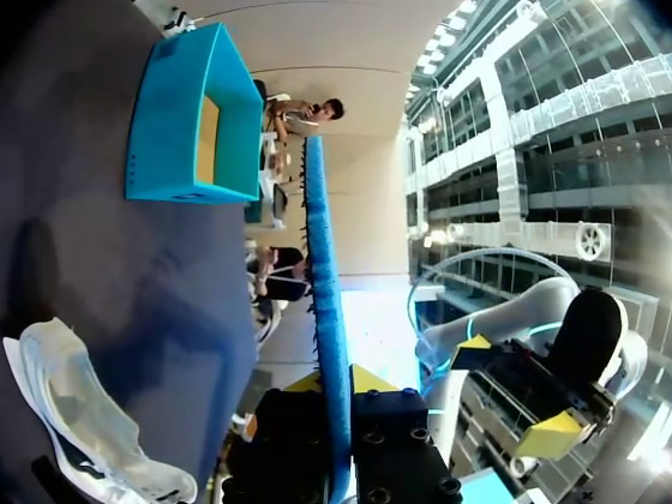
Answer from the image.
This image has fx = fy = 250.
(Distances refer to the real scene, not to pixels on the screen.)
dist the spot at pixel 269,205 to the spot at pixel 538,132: 380 centimetres
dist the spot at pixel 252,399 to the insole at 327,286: 166 centimetres
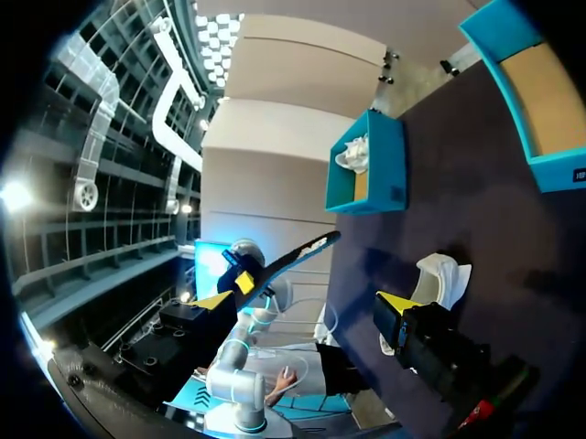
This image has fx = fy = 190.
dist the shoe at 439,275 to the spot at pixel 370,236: 44 centimetres
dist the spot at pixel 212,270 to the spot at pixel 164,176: 539 centimetres
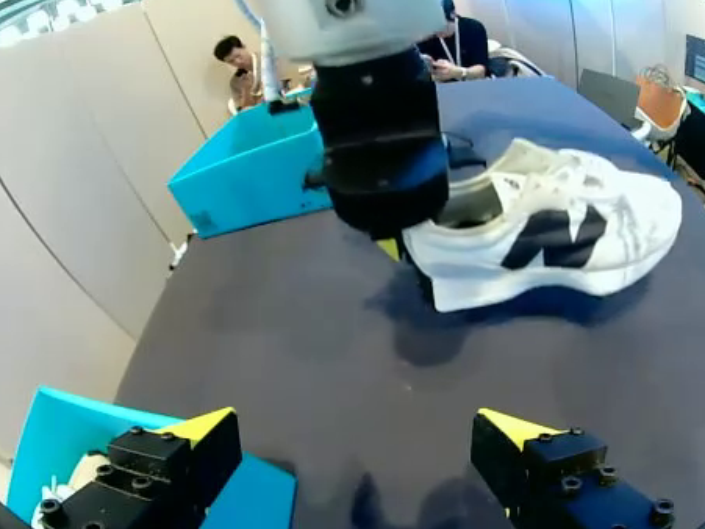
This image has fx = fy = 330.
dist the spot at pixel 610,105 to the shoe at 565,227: 157 centimetres
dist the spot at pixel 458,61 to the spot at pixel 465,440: 178 centimetres
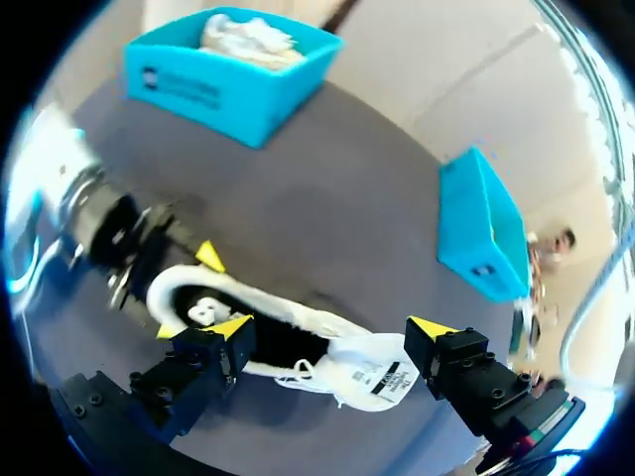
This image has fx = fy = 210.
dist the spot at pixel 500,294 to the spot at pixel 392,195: 44 centimetres
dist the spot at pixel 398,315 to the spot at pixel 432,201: 29 centimetres
